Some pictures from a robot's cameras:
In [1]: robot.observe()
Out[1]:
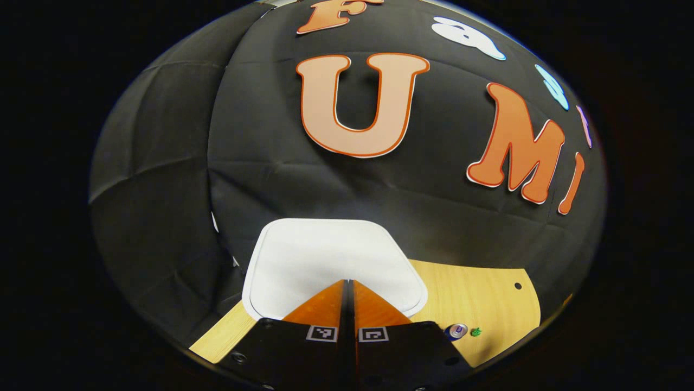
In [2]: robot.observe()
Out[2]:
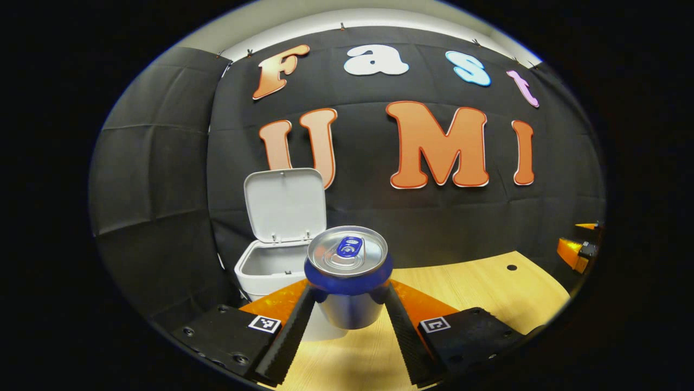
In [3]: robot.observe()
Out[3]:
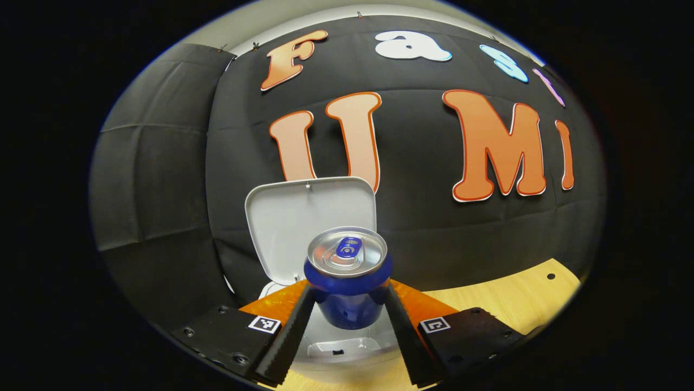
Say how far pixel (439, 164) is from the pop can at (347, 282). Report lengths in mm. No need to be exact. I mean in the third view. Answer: 382
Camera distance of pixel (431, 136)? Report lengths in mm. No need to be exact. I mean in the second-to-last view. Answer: 479
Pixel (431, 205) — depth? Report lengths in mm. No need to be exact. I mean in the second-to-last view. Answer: 555
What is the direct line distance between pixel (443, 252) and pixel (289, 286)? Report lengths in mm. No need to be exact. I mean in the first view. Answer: 572
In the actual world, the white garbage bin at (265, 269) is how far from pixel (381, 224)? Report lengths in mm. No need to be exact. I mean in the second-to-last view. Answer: 419
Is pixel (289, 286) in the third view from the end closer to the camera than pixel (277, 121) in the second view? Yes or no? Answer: yes
